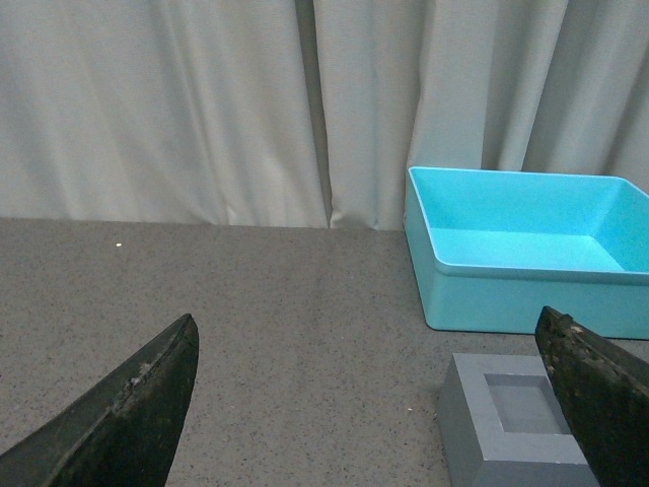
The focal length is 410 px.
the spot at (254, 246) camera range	0.606m.
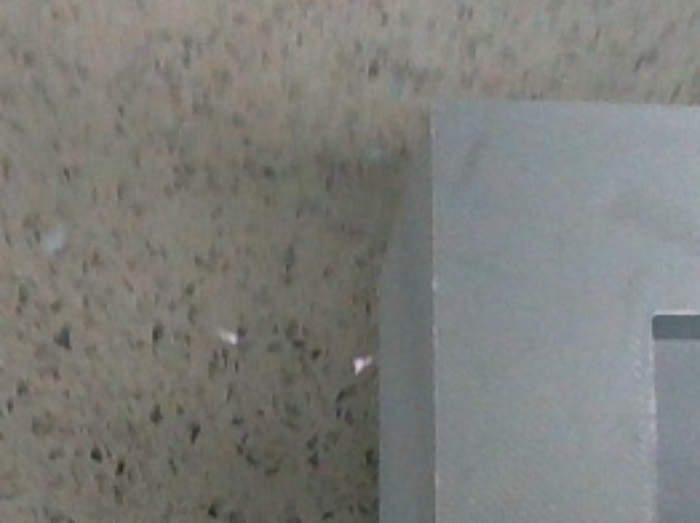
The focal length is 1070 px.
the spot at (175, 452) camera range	0.181m.
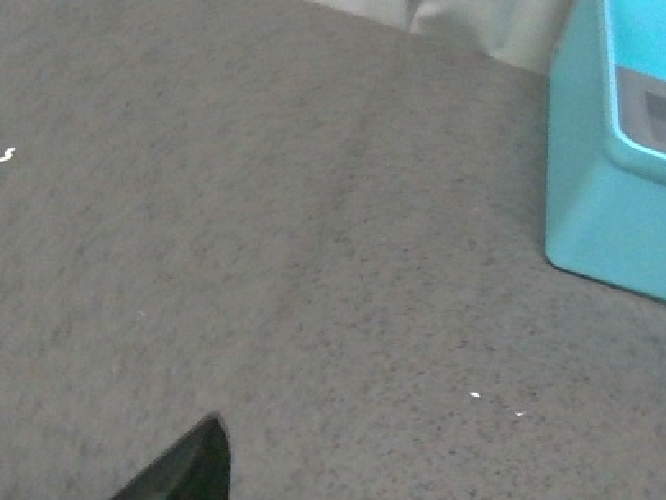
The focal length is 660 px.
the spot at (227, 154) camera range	0.405m.
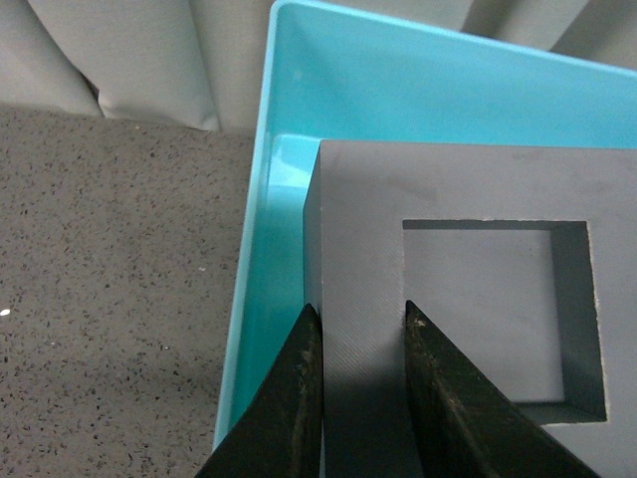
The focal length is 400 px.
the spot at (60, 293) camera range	0.225m.
